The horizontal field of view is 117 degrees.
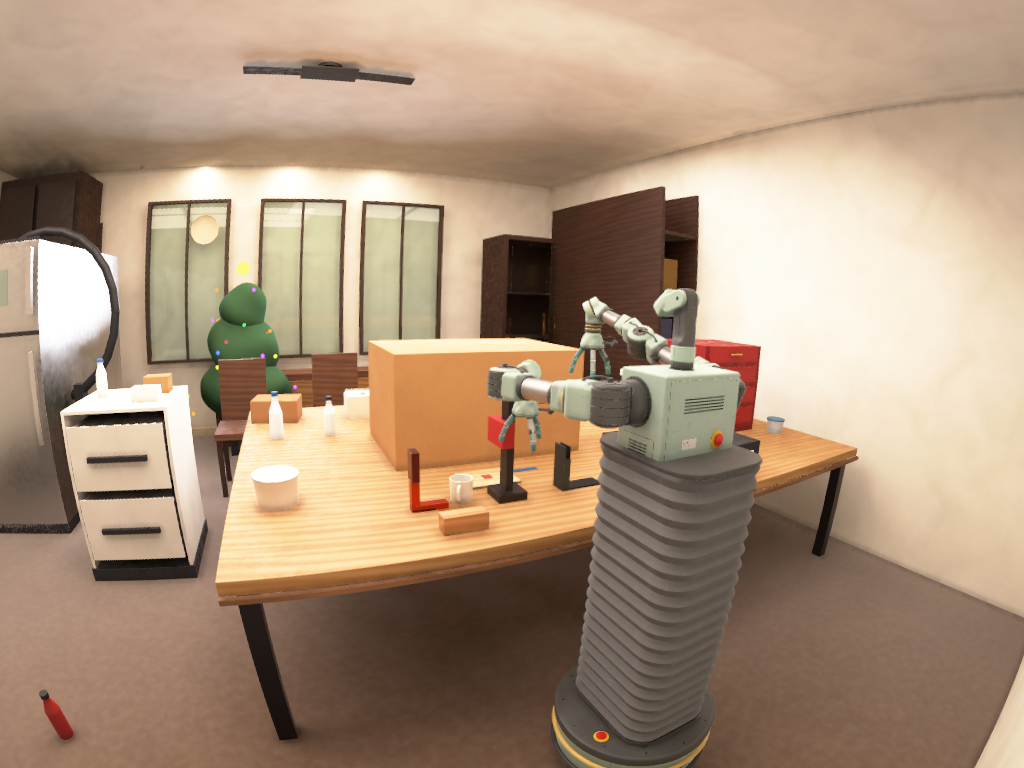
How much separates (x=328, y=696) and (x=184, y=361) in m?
4.340

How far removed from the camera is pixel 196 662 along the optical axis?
5.352 feet

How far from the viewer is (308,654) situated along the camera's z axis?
6.054 ft

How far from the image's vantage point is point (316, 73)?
2528mm

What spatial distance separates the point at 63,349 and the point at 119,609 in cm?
192.6

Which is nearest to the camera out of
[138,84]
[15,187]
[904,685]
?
[904,685]

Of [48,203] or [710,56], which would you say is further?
[48,203]

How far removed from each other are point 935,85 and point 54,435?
5.869 meters

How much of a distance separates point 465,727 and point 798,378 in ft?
10.197

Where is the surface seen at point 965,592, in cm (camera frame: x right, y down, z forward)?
(276.1, 127.0, 197.3)

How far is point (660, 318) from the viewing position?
3.987 meters

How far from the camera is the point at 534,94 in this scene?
312.5 cm

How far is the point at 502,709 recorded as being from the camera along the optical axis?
1.639 m

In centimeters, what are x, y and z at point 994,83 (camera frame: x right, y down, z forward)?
(267.7, -166.7, 147.5)

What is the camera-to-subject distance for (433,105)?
3.353 metres

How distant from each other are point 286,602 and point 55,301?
8.390ft

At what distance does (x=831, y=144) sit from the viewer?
2.739 meters

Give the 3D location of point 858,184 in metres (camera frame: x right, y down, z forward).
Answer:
(2.317, -1.334, 2.612)

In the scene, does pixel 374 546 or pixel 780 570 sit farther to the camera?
pixel 780 570

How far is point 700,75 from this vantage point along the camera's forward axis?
8.321 ft

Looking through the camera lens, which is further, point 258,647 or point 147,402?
point 147,402

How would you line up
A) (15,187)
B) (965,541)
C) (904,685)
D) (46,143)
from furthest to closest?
1. (15,187)
2. (46,143)
3. (965,541)
4. (904,685)

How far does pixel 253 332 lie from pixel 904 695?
526.7 cm
